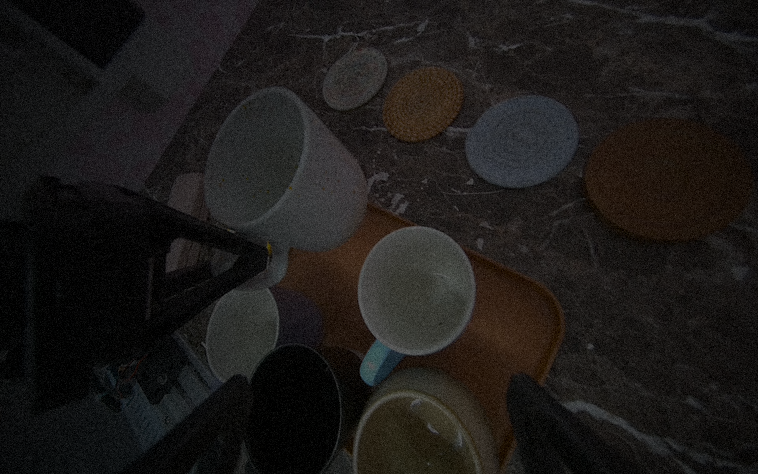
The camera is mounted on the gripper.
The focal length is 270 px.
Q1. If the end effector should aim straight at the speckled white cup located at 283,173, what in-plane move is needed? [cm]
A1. left by 7.8; up by 3.0

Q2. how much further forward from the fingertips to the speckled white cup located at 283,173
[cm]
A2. 17.0

